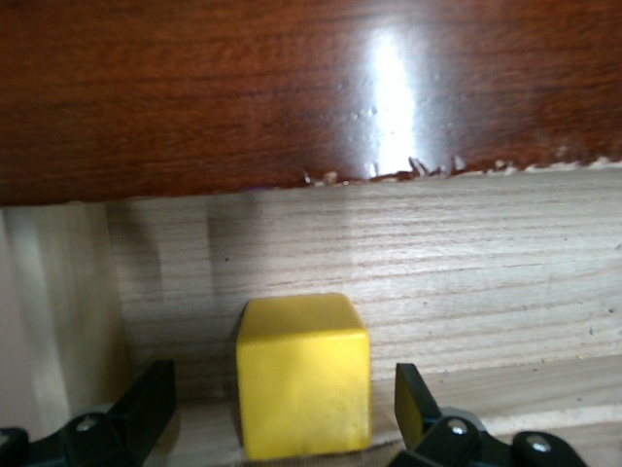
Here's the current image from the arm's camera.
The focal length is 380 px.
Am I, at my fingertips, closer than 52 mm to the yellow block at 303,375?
Yes.

